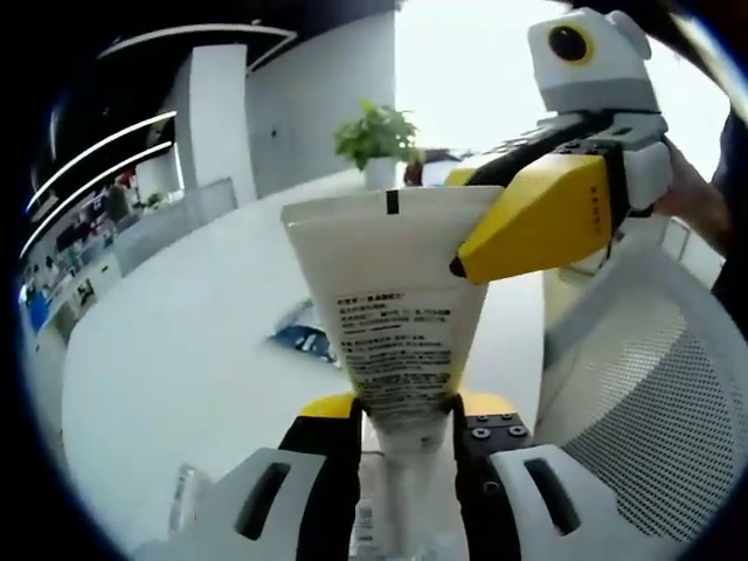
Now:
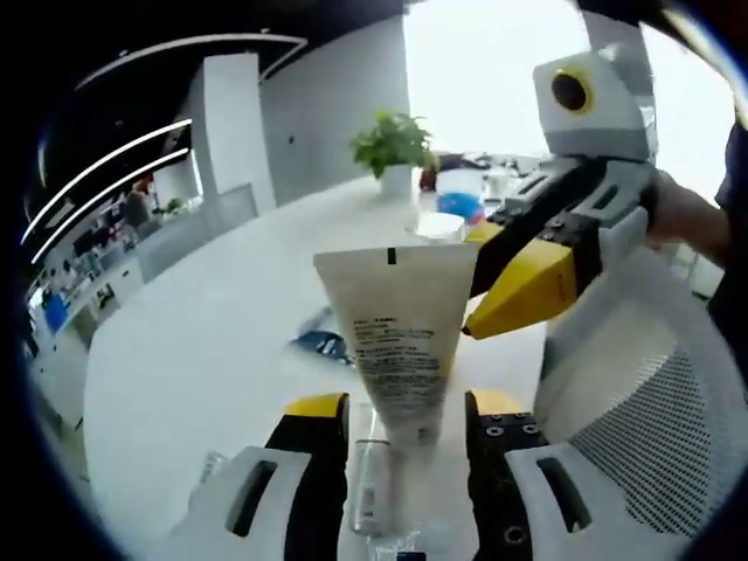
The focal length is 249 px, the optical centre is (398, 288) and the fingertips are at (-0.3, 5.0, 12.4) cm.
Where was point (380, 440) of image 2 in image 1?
[373, 450]
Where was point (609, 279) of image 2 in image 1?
[611, 272]
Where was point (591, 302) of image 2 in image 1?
[592, 296]
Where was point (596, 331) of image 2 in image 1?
[598, 327]
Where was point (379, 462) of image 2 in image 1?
[374, 476]
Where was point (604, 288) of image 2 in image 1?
[606, 281]
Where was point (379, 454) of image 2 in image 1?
[373, 467]
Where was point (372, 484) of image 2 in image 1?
[368, 501]
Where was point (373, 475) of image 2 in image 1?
[368, 491]
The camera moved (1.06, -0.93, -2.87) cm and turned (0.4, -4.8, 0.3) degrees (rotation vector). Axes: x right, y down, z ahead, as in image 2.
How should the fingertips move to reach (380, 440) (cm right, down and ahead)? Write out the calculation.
Same point in image 1: (373, 450)
Lens distortion: too large to triangulate
Depth by eye ≈ 17.6 cm
Right of the camera ≈ -1.5 cm
Down from the camera ≈ 12.5 cm
Offset = (right, down, depth) − fingertips = (-1.5, 12.5, 17.6) − (-0.3, 5.0, 12.4) = (-1.2, 7.5, 5.2) cm
Would closing now pinch that exact spot? no
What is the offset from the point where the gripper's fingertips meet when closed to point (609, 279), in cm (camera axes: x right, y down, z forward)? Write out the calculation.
Same point in image 1: (611, 272)
Lens distortion: too large to triangulate
Depth by eye ≈ 19.1 cm
Right of the camera ≈ 22.2 cm
Down from the camera ≈ -0.9 cm
Offset = (right, down, depth) − fingertips = (22.2, -0.9, 19.1) − (-0.3, 5.0, 12.4) = (22.5, -5.9, 6.7) cm
Would closing now pinch that exact spot? no
